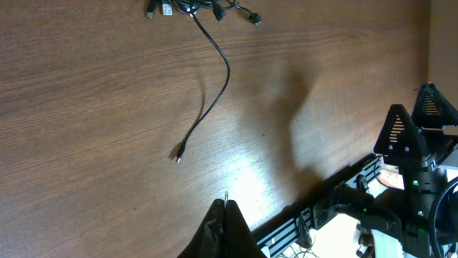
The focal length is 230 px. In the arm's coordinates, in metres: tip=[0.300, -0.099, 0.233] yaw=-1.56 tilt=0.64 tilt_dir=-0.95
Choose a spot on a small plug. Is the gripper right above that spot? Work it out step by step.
Small plug: pixel (255, 18)
Going straight down, the gripper lands at: (131, 136)
Gap right in the image ≈ 0.190 m
Gap up in the image ≈ 0.182 m
Image right, in the arm's axes = (cos(yaw), sin(yaw)) = (cos(-1.56), sin(-1.56)) = (0.011, -1.000)
Image up, in the arm's axes = (-sin(yaw), cos(yaw)) = (1.000, 0.011)
Move = gap right × image right + gap up × image up = 0.190 × (0.011, -1.000) + 0.182 × (1.000, 0.011) = (0.184, -0.188) m
New position = tip + move = (0.300, -0.099) + (0.184, -0.188) = (0.484, -0.287) m
Distance to move = √(0.184² + (-0.188)²) = 0.263 m
Lined up (within 0.02 m)? 0.263 ≥ 0.02, so no
